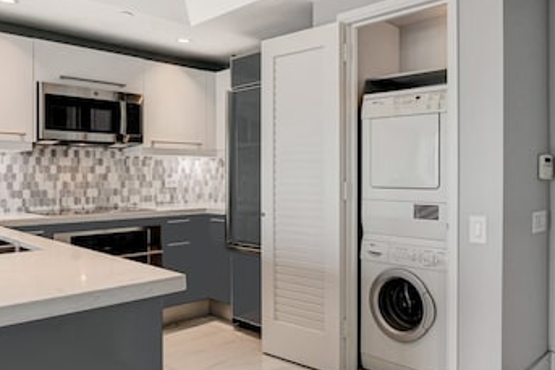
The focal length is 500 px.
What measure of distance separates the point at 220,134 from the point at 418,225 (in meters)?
2.58

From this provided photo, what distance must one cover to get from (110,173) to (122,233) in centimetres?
88

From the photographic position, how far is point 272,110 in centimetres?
322

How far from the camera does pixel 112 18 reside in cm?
361

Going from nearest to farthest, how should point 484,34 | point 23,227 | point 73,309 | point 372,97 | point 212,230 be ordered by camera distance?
point 73,309 → point 484,34 → point 372,97 → point 23,227 → point 212,230

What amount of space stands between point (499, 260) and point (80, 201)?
3.33 m

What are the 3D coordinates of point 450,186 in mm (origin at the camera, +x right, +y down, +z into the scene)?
(863, 8, 2394)

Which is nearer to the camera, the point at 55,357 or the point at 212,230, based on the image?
the point at 55,357

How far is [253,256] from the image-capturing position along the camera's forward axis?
144 inches

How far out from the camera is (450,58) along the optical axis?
7.80ft

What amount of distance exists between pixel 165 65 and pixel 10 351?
3.51 meters

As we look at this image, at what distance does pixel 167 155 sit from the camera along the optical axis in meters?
4.67

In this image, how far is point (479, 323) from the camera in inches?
90.2

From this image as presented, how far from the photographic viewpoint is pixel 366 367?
9.71 ft

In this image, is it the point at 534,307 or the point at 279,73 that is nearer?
the point at 534,307

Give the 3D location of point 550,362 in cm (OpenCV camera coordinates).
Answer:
(154, 100, 266)

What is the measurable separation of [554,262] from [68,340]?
2.49m

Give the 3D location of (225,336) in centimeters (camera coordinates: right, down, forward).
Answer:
(-36, 111, 372)

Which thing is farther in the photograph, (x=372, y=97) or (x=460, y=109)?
(x=372, y=97)

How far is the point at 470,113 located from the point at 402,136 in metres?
0.46

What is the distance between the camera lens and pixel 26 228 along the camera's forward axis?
3402 mm

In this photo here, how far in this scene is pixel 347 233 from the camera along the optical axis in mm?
2896

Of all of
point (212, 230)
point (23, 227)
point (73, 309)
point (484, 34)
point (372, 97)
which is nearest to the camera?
point (73, 309)
